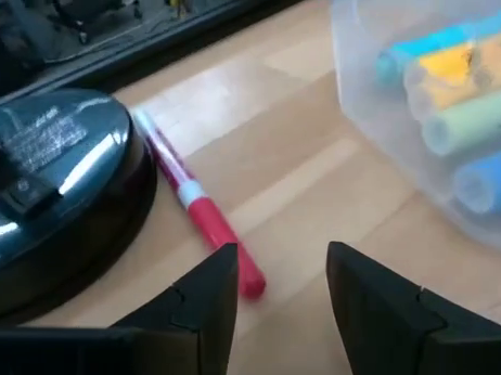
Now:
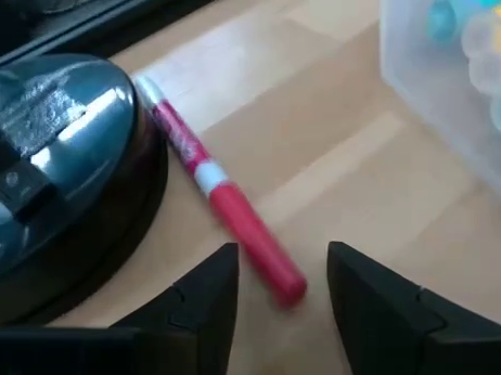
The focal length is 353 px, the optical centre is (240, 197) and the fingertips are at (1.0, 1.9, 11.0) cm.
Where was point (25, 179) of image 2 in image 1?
[35, 184]
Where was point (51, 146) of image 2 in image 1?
[56, 163]
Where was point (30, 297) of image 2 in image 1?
[23, 293]
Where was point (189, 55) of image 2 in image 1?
[180, 93]
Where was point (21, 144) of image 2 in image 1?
[29, 161]
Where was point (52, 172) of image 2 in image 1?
[57, 182]
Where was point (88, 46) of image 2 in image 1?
[92, 84]
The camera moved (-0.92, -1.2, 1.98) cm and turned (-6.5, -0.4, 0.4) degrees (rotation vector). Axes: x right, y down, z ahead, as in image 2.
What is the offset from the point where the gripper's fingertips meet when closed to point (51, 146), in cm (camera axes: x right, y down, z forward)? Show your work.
Match in image 1: (56, 163)
Lens distortion: small
Corrected for the turn = (56, 163) rotated by (6.5, 0.4, -0.4) degrees = (56, 123)
Parallax in y = 123 - 146 = -23 px
Pixels from centre = 123 - 197 = -74 px
Depth = (focal length * move down - pixels from centre * move ahead) / parallax = (353 * (-1.2) - (-74) * 1.98) / (-23) = (-423.6 - (-146.52)) / (-23) = -277.08 / (-23) = 12.0 cm
Right of the camera = (x - centre x) * depth / focal length = (51 - 240) * 12.0 / 353 = -6.4 cm
Down from the camera = (y - centre y) * depth / focal length = (146 - 197) * 12.0 / 353 = -1.7 cm
Offset = (right, down, depth) - fingertips = (-6.4, -1.7, 12.0) - (1.0, 1.9, 11.0) = (-7.4, -3.6, 1.0) cm
Between the fingers? no
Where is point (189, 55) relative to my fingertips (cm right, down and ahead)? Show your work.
Match in image 1: (180, 93)
Lens distortion: small
Corrected for the turn = (180, 93) rotated by (6.5, 0.4, -0.4) degrees = (179, 48)
Parallax in x = 179 - 189 = -10 px
Pixels from centre = 179 - 240 = -61 px
Depth = (focal length * move right - pixels from centre * move ahead) / parallax = (353 * (-0.92) - (-61) * 1.98) / (-10) = (-324.76 - (-120.78)) / (-10) = -203.98 / (-10) = 20.4 cm
Right of the camera = (x - centre x) * depth / focal length = (189 - 240) * 20.4 / 353 = -2.9 cm
Down from the camera = (y - centre y) * depth / focal length = (55 - 197) * 20.4 / 353 = -8.2 cm
Offset = (right, down, depth) - fingertips = (-2.9, -8.2, 20.4) - (1.0, 1.9, 11.0) = (-3.9, -10.1, 9.4) cm
Between the fingers? no
